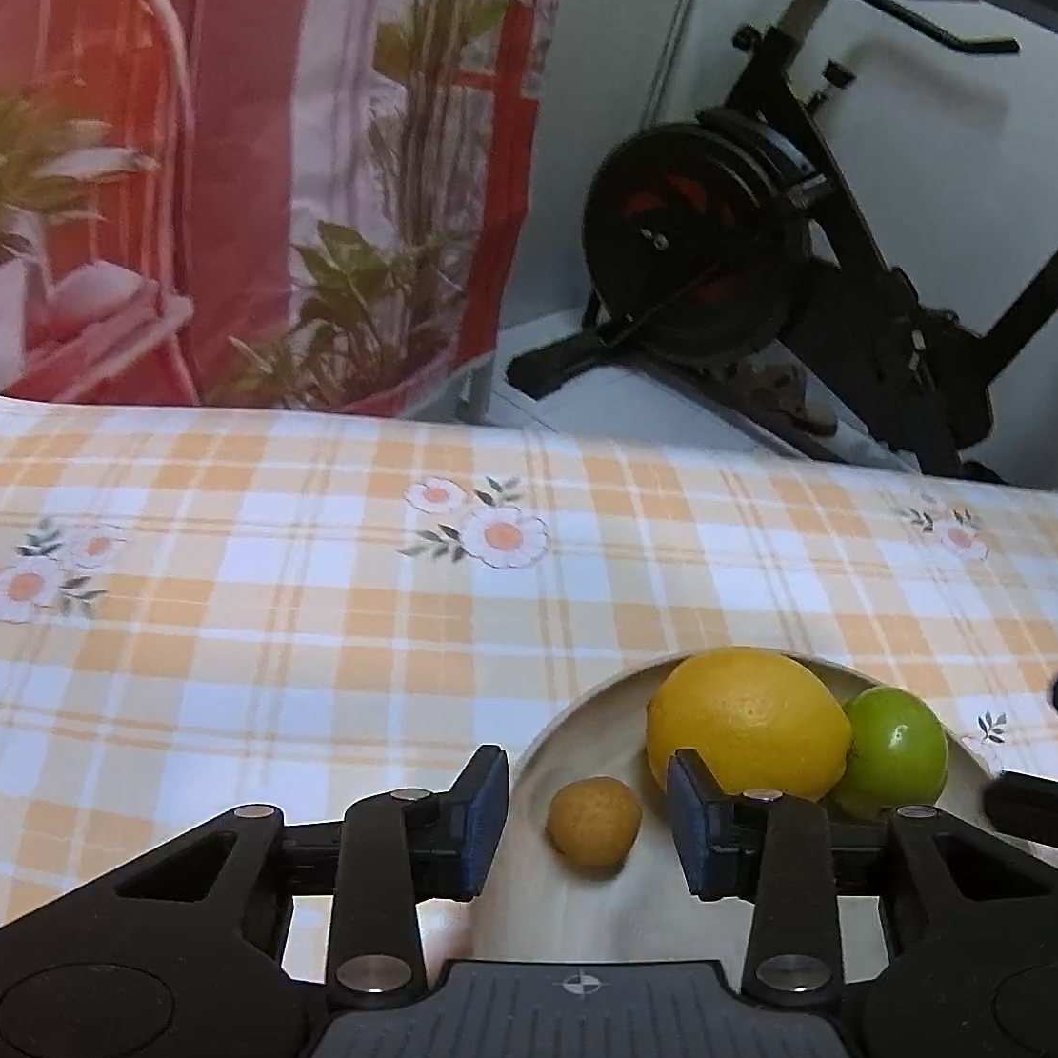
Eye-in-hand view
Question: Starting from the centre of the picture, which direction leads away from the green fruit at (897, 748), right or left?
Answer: left

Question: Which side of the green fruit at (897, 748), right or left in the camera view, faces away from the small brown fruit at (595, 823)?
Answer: right

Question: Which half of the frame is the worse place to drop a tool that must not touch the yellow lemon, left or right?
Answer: right

